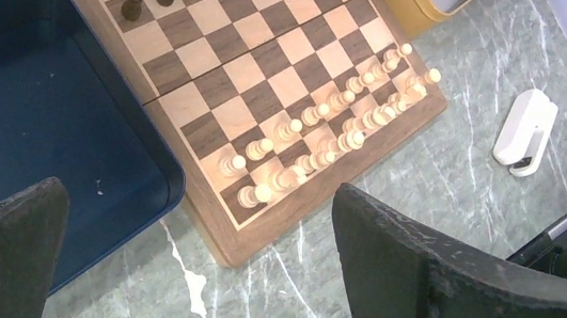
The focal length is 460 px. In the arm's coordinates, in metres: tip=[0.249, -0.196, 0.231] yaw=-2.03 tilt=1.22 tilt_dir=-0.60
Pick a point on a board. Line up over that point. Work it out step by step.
Board: pixel (235, 57)
Going straight down, the gripper lands at: (106, 238)
Gap right in the image ≈ 0.093 m
Gap up in the image ≈ 0.154 m
Image right, in the arm's axes = (cos(yaw), sin(yaw)) = (cos(-2.03), sin(-2.03)) = (-0.443, -0.896)
Image up, in the arm's axes = (-sin(yaw), cos(yaw)) = (0.896, -0.443)
Move = gap right · image right + gap up · image up = 0.093 · (-0.443, -0.896) + 0.154 · (0.896, -0.443) = (0.097, -0.152) m
Target = tip + move = (0.249, -0.196) + (0.097, -0.152) = (0.346, -0.348) m
Distance to move = √(0.097² + (-0.152)²) = 0.180 m
Lined up to begin with (within 0.02 m)? 0.180 ≥ 0.02, so no
